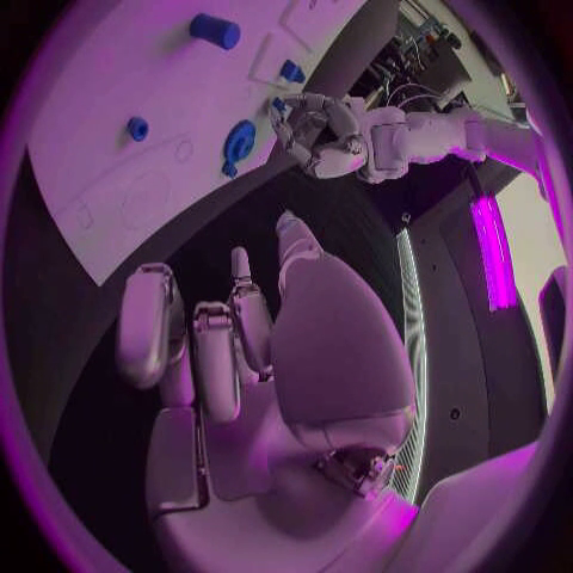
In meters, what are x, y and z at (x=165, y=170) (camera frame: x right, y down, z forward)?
(-0.130, -0.103, 0.132)

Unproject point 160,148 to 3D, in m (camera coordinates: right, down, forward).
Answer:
(-0.120, -0.108, 0.108)

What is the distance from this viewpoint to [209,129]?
0.484 feet

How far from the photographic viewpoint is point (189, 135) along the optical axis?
0.13 meters

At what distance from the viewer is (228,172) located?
8.98 inches

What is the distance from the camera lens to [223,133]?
0.565 ft

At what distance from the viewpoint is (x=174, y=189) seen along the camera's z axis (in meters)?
0.17

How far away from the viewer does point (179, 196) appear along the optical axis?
0.18 m

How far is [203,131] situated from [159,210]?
9.7cm

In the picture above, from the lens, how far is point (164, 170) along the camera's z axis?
131 millimetres

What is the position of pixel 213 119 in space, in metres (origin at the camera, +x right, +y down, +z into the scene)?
(-0.082, -0.157, 0.141)

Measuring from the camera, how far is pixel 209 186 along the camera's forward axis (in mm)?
232

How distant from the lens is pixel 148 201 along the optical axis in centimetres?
13.6
